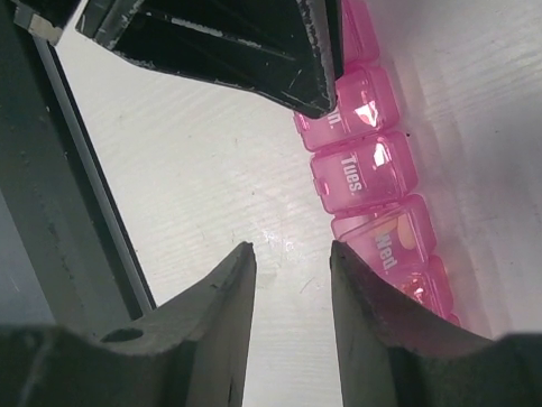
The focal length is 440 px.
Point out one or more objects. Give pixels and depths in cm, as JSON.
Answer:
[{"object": "pale orange pill", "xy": [412, 238], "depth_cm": 17.7}]

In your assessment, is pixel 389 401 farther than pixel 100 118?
No

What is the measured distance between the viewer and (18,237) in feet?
1.44

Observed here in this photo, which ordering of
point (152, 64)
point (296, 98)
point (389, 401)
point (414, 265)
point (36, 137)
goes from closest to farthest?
point (389, 401), point (152, 64), point (296, 98), point (414, 265), point (36, 137)

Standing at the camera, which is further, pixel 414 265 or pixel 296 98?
pixel 414 265

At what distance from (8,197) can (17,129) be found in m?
0.08

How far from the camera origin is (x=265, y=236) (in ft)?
0.82

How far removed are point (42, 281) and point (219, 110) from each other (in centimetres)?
29.7

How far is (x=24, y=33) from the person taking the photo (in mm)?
347

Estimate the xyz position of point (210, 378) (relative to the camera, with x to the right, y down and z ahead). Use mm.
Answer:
(-10, 30, 76)

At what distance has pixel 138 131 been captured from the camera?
0.966ft

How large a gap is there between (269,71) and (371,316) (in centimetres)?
9.2

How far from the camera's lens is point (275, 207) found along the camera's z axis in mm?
242

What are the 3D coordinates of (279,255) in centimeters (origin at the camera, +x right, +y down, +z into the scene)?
(0.5, 2.9, 24.9)

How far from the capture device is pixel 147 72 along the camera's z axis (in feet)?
0.90

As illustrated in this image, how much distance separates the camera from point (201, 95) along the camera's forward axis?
0.826 ft

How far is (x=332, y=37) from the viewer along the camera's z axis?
0.15 m

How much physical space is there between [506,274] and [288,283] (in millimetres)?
117
